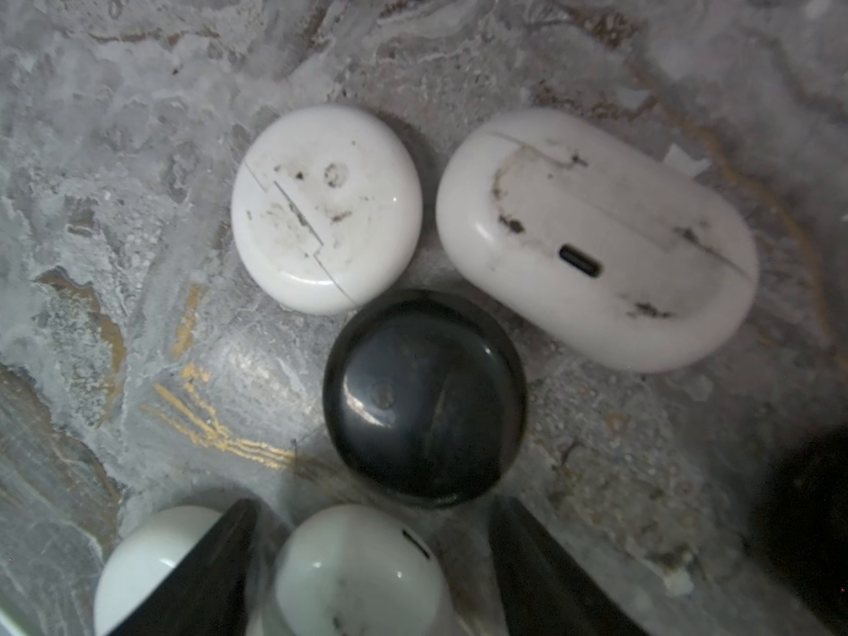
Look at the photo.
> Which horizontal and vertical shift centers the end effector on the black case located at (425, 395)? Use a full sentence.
In the plane at right angles to the fingers, the tool must move to align with the black case located at (425, 395) by 1.0cm to the right and 3.7cm up.
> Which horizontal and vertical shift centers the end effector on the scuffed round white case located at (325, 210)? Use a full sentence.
In the plane at right angles to the fingers, the tool must move to align with the scuffed round white case located at (325, 210) by 1.3cm to the left and 7.1cm up.
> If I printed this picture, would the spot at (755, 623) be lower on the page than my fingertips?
Yes.
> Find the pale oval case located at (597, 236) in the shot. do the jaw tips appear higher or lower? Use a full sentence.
The jaw tips are lower in the shot.
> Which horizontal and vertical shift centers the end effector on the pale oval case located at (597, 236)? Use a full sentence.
In the plane at right angles to the fingers, the tool must move to align with the pale oval case located at (597, 236) by 4.2cm to the right and 6.9cm up.
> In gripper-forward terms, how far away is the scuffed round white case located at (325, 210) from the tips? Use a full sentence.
Along where the gripper points, the separation between its tips and the scuffed round white case located at (325, 210) is 2.2cm.
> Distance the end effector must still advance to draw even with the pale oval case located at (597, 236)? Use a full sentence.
The along-axis distance from the fingertips to the pale oval case located at (597, 236) works out to 0.7cm.
